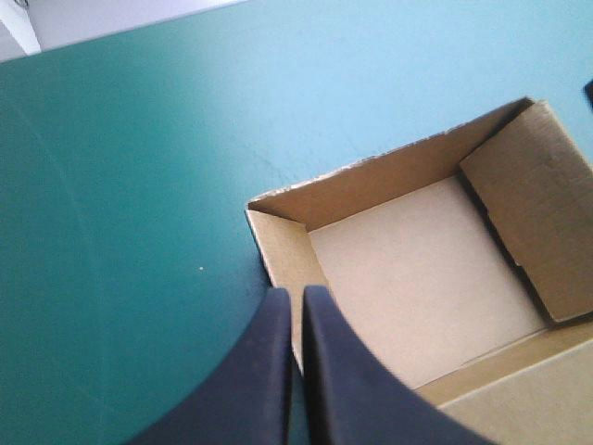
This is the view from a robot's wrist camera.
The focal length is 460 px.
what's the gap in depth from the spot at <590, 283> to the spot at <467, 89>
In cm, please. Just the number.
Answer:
17.4
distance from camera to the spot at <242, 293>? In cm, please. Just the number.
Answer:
46.5
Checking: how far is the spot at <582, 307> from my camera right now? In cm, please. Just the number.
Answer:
38.2
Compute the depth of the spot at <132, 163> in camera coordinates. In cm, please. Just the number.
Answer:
53.4
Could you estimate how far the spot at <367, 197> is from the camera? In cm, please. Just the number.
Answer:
43.3
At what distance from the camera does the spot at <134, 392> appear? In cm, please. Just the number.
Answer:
43.7
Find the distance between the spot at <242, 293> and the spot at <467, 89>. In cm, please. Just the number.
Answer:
34.7
